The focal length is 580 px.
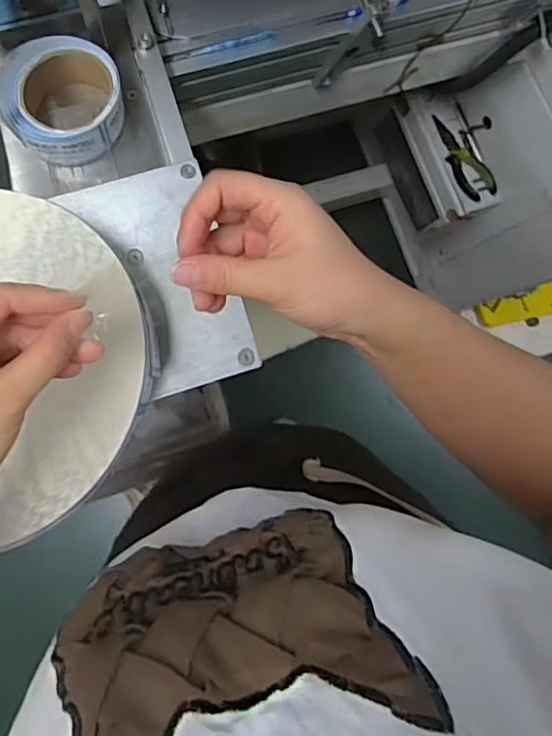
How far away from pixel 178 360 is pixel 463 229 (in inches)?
31.11

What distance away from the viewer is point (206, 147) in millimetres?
1125

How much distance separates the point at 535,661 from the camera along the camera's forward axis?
258 millimetres

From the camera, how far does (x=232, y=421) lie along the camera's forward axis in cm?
123.6

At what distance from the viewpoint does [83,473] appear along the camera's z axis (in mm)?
387

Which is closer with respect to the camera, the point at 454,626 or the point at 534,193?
the point at 454,626

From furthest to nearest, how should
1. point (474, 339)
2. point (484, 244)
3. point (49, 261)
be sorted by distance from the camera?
1. point (484, 244)
2. point (49, 261)
3. point (474, 339)

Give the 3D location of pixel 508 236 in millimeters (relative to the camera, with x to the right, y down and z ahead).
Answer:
(368, -226, 966)

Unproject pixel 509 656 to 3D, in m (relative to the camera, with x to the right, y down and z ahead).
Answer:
(0.082, 0.097, 0.258)

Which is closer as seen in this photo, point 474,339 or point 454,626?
point 454,626

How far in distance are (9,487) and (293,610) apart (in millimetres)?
207

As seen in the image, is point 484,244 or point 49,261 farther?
point 484,244

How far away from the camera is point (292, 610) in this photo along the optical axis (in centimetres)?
27.4

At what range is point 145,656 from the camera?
257mm

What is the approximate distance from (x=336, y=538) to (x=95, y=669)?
11.6 centimetres

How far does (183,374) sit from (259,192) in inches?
7.81

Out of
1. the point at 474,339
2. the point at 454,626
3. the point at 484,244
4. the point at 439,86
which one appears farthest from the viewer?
the point at 484,244

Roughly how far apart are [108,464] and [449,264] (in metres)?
0.935

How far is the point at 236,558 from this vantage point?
308 millimetres

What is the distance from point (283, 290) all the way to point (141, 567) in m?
0.152

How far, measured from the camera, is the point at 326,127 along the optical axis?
47.87 inches

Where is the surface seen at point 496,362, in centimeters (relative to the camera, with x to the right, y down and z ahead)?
(12.1, -1.0, 35.4)

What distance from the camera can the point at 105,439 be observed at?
39.2 cm
